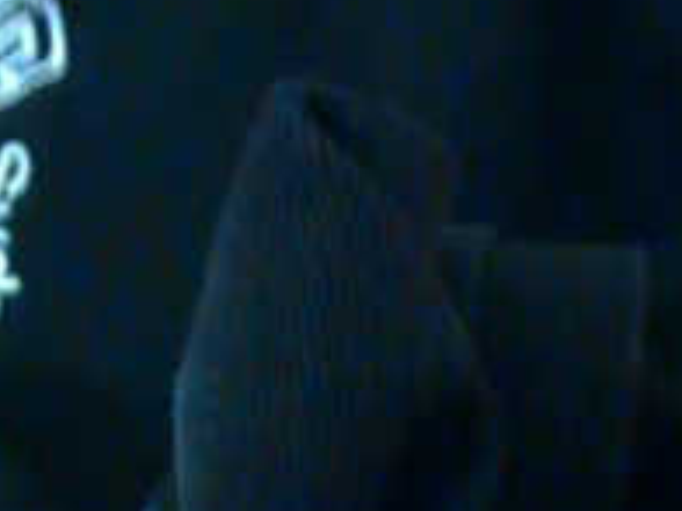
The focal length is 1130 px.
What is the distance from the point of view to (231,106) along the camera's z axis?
8.37 inches

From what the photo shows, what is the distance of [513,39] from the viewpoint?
19.7 cm

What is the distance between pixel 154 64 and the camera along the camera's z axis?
0.696 feet

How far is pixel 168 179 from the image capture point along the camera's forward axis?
217 millimetres

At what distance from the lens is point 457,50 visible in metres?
0.197

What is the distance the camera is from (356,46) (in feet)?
0.676

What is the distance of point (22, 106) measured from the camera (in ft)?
0.709

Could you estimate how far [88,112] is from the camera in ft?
0.707
